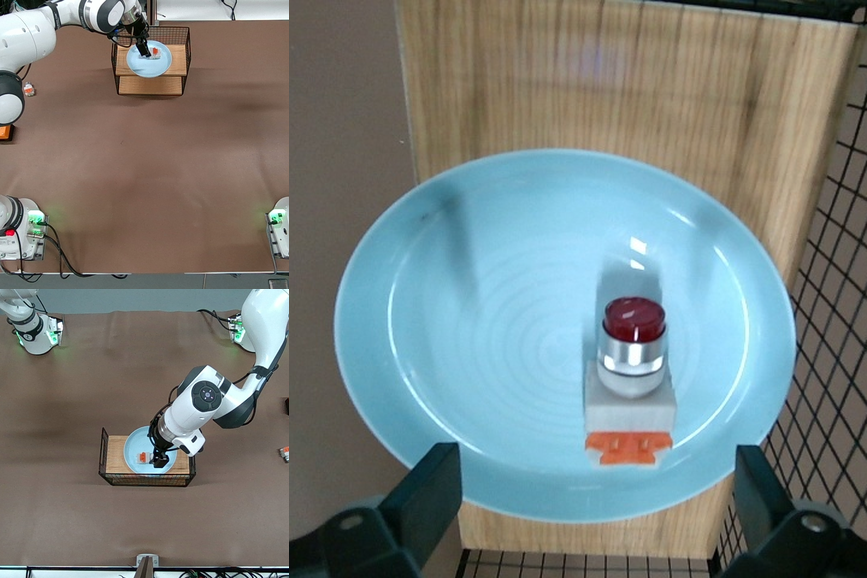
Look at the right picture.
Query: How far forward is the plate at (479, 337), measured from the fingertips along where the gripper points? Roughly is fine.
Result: about 5 cm
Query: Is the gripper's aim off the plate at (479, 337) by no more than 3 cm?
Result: no
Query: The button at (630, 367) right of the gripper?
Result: yes
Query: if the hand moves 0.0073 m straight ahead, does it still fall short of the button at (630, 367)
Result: yes
